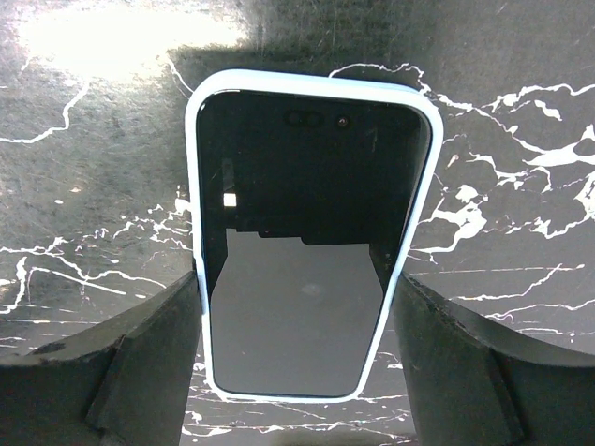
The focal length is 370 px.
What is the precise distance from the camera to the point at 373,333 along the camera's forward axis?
15.7 centimetres

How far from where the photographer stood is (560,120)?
0.118 metres

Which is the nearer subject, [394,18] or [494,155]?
[394,18]

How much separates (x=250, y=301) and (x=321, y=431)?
131 mm

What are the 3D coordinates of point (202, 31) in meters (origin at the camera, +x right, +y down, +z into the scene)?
(-0.026, -0.053, 0.101)

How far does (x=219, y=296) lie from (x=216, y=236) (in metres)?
0.029

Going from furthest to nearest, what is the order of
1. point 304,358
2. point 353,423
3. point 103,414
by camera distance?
point 353,423, point 304,358, point 103,414

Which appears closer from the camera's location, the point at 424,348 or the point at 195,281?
the point at 424,348

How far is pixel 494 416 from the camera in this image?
0.065 m

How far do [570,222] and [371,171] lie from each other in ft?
0.293

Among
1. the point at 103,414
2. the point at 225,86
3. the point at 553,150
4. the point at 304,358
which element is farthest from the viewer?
the point at 304,358

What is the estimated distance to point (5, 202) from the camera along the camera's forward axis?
13.0cm

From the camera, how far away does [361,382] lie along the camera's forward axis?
0.576 ft

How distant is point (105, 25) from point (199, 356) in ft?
0.473

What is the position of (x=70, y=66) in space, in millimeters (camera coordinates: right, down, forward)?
(-65, -45, 105)

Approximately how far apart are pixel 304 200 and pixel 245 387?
0.107 metres

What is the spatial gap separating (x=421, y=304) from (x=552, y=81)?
0.080 metres

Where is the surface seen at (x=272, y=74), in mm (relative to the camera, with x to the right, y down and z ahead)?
(-7, -40, 100)

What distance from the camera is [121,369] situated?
0.076 m

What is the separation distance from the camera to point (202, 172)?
11.3 centimetres

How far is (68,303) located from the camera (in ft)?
0.518

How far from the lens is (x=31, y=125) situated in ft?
0.375

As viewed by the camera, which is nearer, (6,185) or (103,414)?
(103,414)
